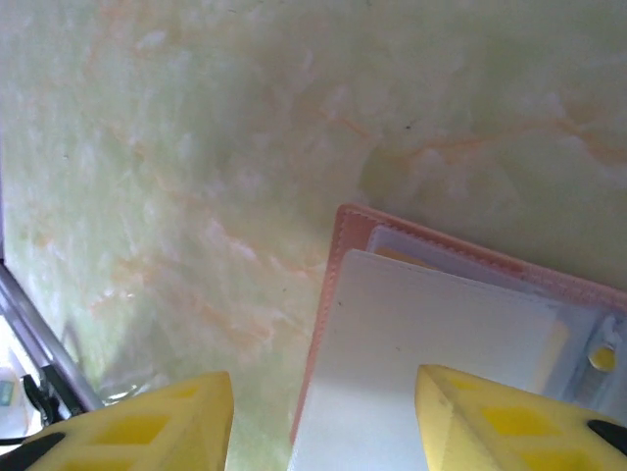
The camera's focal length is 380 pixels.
What's the z-distance of pixel (240,356) from the camera in millimetres? No need to be exact. Use a full sentence.
Answer:
In camera coordinates, pixel (240,356) has a depth of 182 millimetres.
Find the depth of pixel (255,19). In millimetres, please. No need to be exact. Use a full sentence.
Answer:
Pixel (255,19) appears at a camera distance of 150 millimetres.
How far is pixel (183,221) to pixel (240,356) in millimetres? No need to be exact. Use a full sentence.
Answer:
The distance from pixel (183,221) to pixel (240,356) is 75 millimetres.
